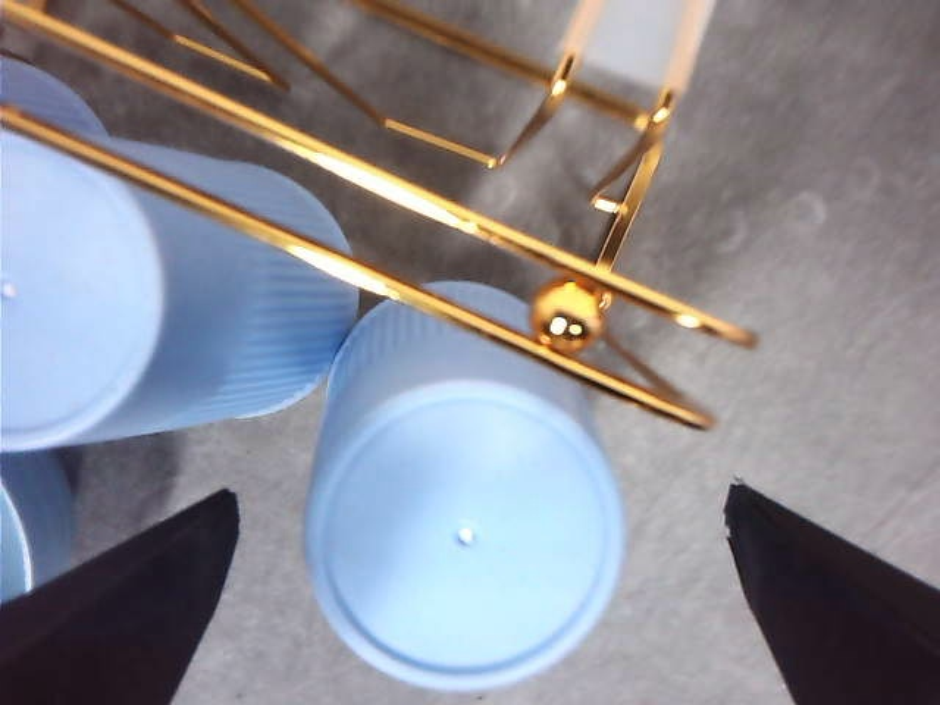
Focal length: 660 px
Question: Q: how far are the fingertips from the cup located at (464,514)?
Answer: 0.9 cm in a straight line.

